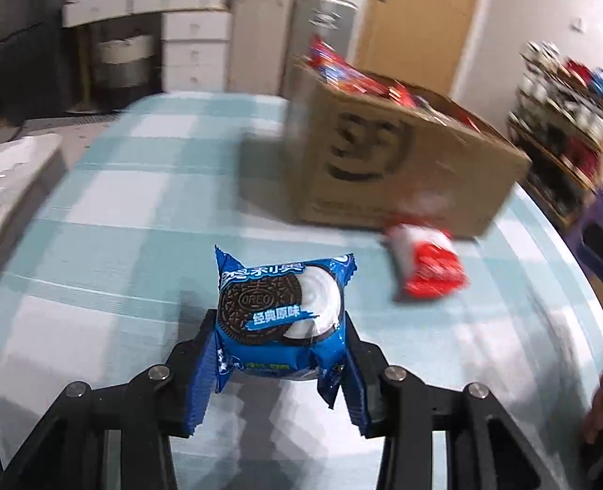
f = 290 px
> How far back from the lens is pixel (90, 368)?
4.6 inches
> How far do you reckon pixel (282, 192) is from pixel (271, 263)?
3.4 inches
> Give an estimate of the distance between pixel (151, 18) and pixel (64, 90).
32.3 inches
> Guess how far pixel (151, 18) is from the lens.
46.8 inches
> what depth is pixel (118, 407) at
2.3 inches
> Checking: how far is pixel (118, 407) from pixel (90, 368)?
3.5 inches
